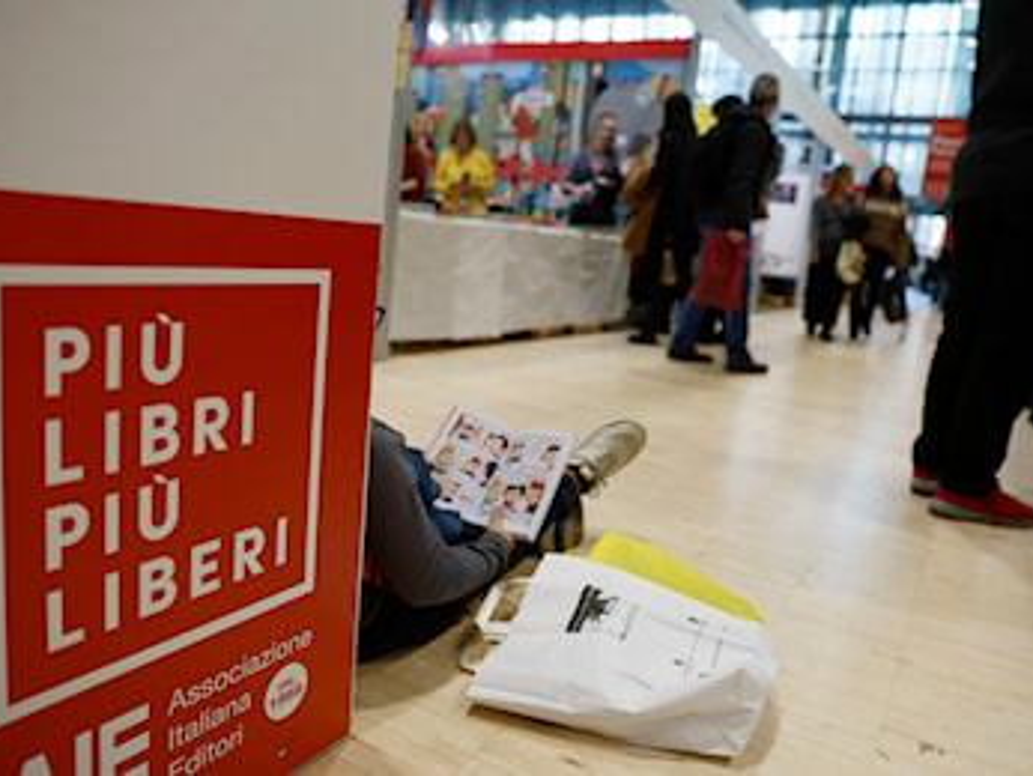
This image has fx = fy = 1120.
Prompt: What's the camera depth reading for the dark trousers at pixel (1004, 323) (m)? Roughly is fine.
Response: around 3.1 m

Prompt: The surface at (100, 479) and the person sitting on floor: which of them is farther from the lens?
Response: the person sitting on floor

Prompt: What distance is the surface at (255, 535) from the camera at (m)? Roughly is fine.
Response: around 1.6 m

